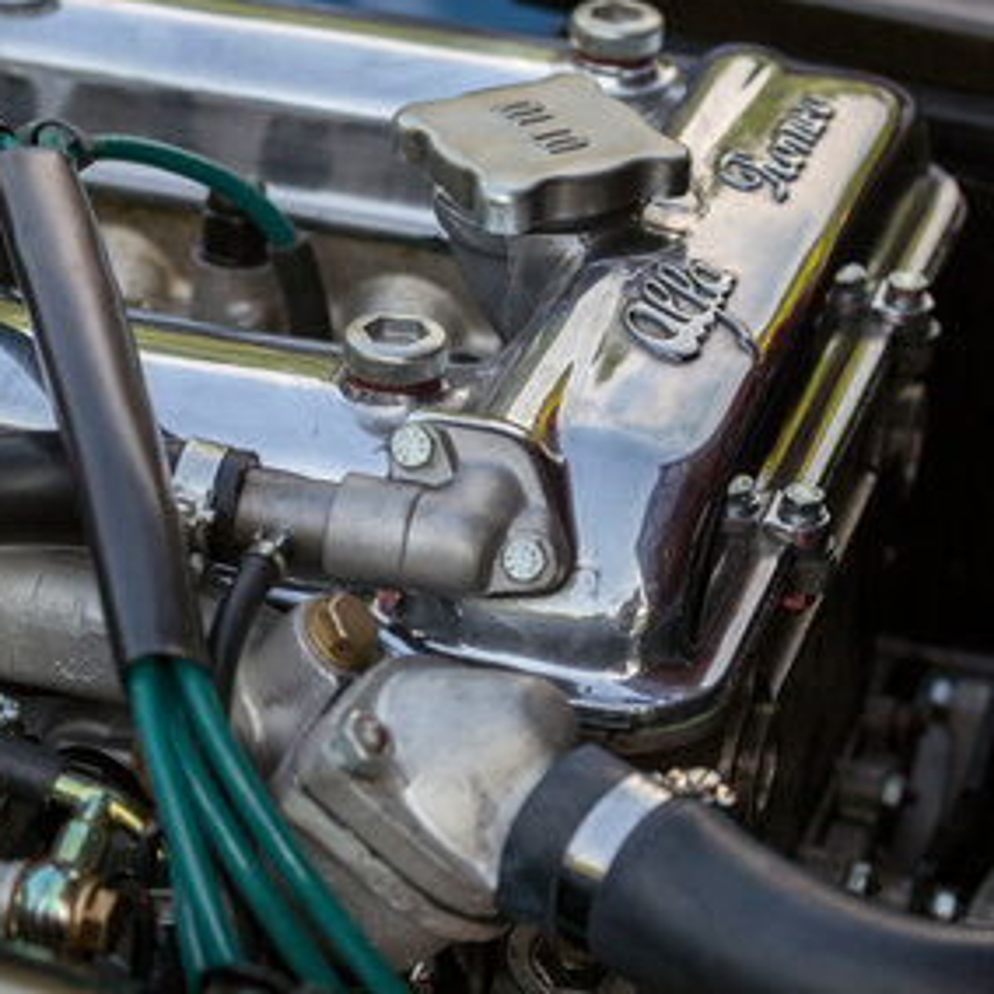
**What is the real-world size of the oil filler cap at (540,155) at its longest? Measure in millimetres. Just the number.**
76

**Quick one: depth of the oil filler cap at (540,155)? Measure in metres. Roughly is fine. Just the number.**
1.04

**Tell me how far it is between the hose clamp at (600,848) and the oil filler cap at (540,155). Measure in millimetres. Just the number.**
228

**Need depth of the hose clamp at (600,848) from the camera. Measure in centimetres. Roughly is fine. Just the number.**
89

